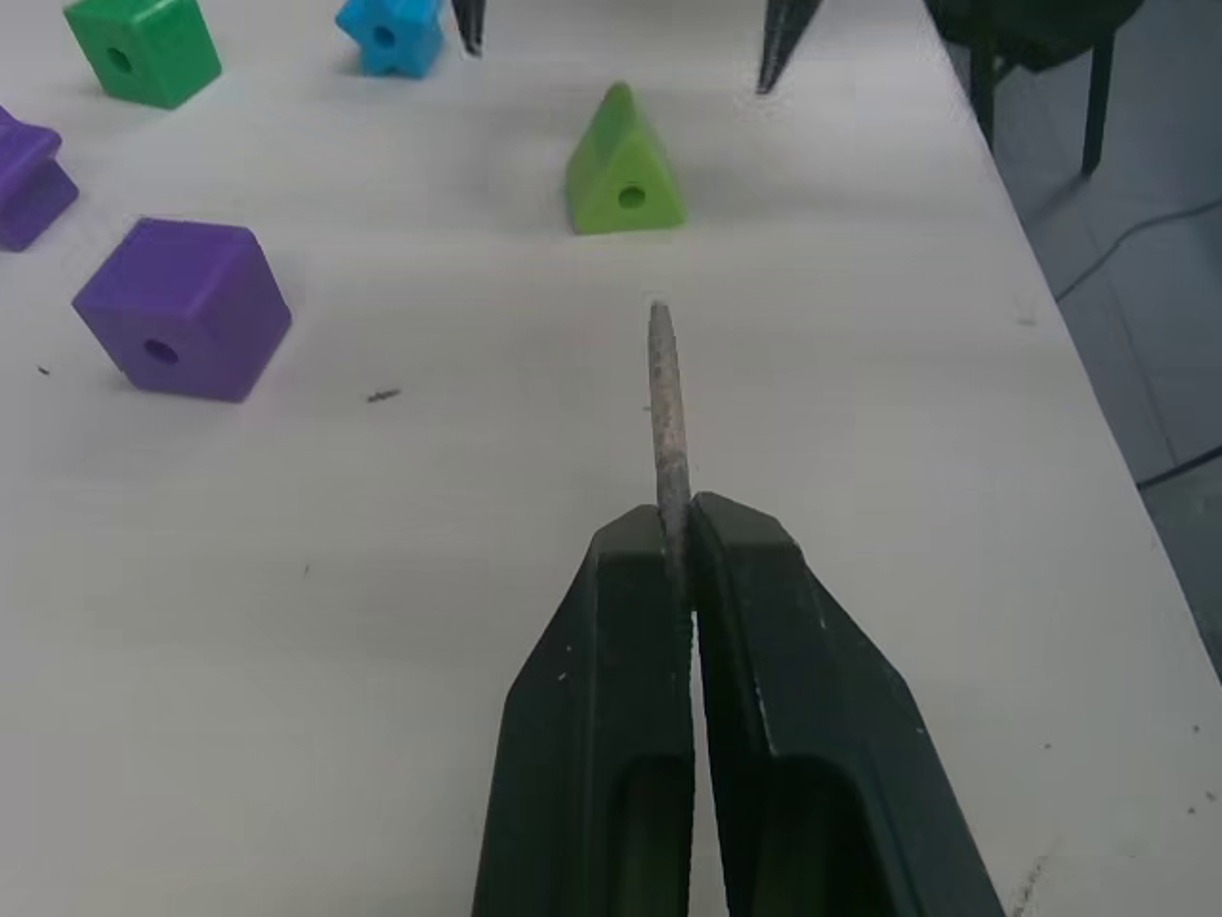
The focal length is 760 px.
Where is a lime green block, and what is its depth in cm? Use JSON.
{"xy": [621, 190], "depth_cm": 20.1}
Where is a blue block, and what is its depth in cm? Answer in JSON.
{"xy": [396, 33], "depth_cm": 25.1}
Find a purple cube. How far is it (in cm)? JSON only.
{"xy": [184, 306], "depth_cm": 15.6}
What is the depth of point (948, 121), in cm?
24.5
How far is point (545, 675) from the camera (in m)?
0.070
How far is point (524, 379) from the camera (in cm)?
17.7
